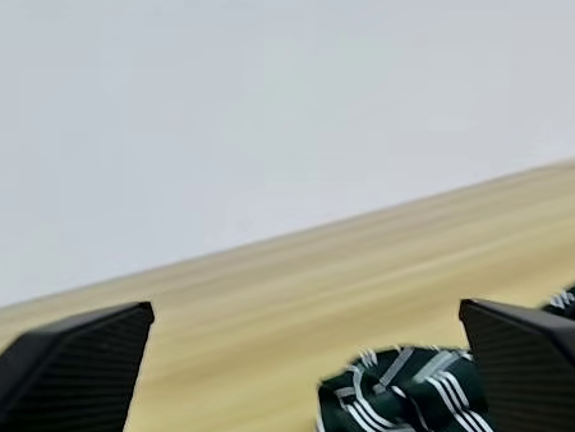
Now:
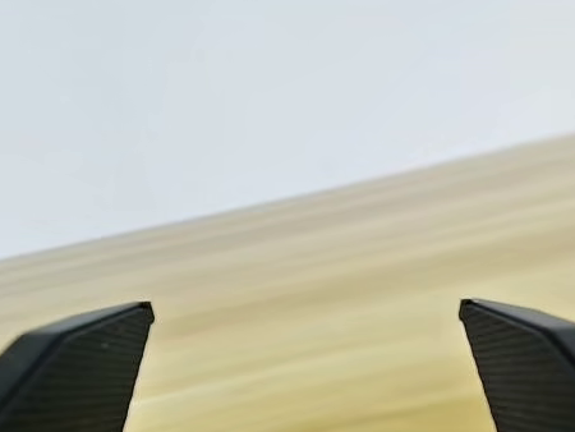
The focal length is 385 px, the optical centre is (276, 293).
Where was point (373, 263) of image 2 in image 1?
[273, 324]
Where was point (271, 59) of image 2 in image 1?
[177, 133]
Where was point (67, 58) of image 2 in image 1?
out of view
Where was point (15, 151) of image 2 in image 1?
out of view
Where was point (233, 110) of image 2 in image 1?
[143, 179]
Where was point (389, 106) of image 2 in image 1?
[289, 173]
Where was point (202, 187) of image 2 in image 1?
[116, 250]
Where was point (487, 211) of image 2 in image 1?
[373, 268]
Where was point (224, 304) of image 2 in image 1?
hidden
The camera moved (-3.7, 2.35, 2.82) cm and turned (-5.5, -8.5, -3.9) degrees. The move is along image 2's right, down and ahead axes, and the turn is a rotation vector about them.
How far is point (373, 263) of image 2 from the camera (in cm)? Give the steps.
In image 1: (273, 324)
Lens distortion: small
Corrected for the turn = (273, 324) rotated by (5.5, 8.5, 3.9) degrees = (330, 289)
Parallax in x = 330 − 373 = -43 px
Pixels from centre = 330 − 276 = 54 px
Depth = (focal length × move right − pixels from centre × move ahead) / parallax = (385 × (-3.7) − 54 × 2.82) / (-43) = (-1424.5 − 152.28) / (-43) = -1576.78 / (-43) = 36.7 cm
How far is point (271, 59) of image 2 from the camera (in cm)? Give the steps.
In image 1: (177, 133)
Lens distortion: small
Corrected for the turn = (177, 133) rotated by (5.5, 8.5, 3.9) degrees = (245, 88)
Parallax in y = 88 − 59 = 29 px
Pixels from centre = 88 − 293 = -205 px
Depth = (focal length × move down − pixels from centre × move ahead) / parallax = (385 × 2.35 − (-205) × 2.82) / 29 = (904.75 − (-578.1)) / 29 = 1482.85 / 29 = 51.1 cm
